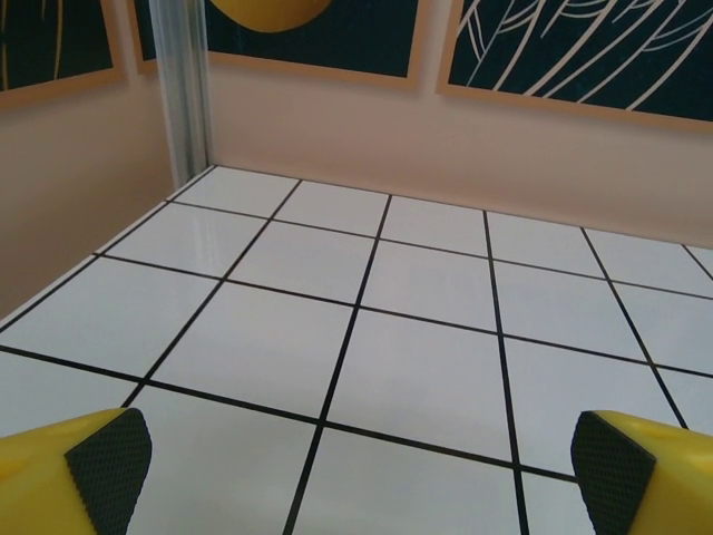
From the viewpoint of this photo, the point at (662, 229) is 47 centimetres away.
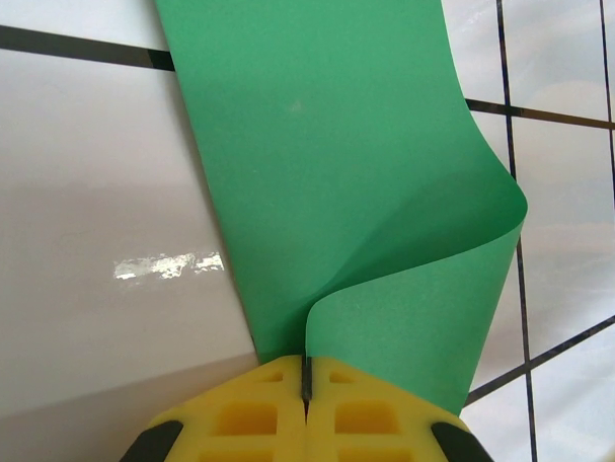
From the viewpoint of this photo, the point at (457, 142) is 13 centimetres away.
